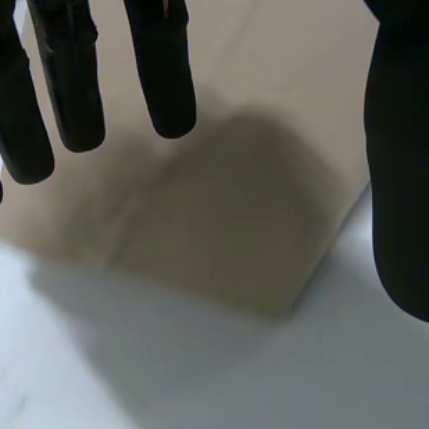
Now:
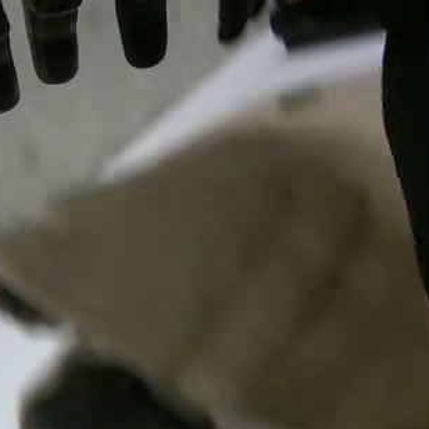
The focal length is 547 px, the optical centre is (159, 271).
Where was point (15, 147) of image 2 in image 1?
out of view
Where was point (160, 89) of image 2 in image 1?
out of view
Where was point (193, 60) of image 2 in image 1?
out of view
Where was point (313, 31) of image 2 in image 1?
out of view
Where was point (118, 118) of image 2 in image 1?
out of view
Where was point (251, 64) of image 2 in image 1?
out of view
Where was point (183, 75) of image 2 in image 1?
out of view
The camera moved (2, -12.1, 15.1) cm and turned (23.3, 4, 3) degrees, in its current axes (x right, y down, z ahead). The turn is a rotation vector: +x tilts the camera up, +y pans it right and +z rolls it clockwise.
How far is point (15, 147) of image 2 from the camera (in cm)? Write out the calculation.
Same point in image 1: out of view, so can't triangulate
Depth by eye ≈ 65.6 cm
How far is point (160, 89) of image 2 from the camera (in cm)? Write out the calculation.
Same point in image 1: out of view, so can't triangulate
Depth by eye ≈ 76.6 cm
